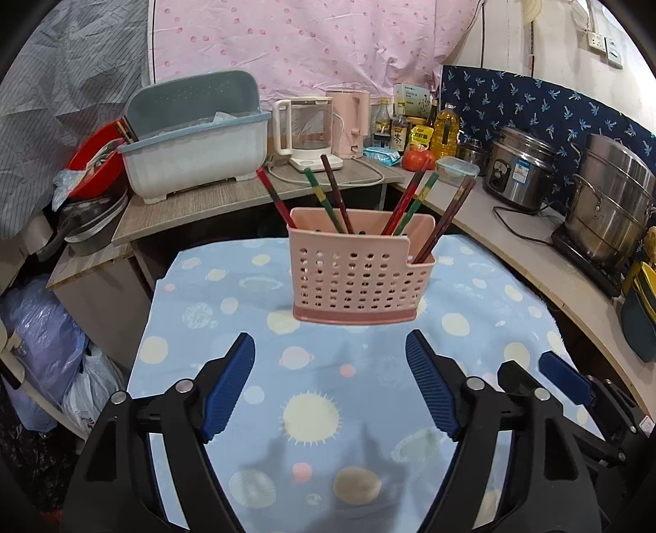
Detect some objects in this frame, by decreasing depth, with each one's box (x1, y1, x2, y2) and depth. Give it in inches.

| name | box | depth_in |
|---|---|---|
| soy sauce bottle | [373, 98, 391, 148] | 37.0 |
| glass electric kettle | [273, 95, 343, 171] | 33.5 |
| yellow cooking oil bottle | [430, 103, 460, 160] | 32.4 |
| pink electric kettle | [326, 89, 370, 159] | 28.4 |
| clear plastic food container | [436, 156, 480, 187] | 28.3 |
| silver electric pressure cooker | [484, 127, 556, 212] | 22.5 |
| white plastic storage box | [118, 71, 271, 203] | 17.8 |
| chopstick | [381, 160, 430, 235] | 12.1 |
| pink plastic basket | [288, 208, 435, 325] | 11.9 |
| chopstick | [412, 176, 475, 264] | 11.2 |
| chopstick | [256, 168, 296, 229] | 9.8 |

